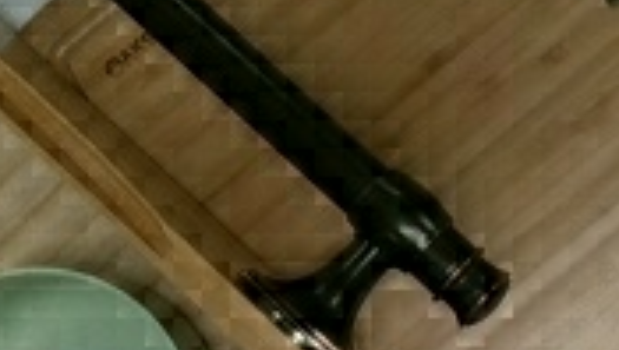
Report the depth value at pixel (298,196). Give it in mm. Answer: 452mm
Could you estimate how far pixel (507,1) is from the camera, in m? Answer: 0.448m
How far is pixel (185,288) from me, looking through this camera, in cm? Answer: 35.3cm
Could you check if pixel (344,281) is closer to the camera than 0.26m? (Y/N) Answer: N
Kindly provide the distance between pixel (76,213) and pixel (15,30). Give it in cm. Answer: 8.4cm
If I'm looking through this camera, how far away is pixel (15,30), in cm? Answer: 48.1cm
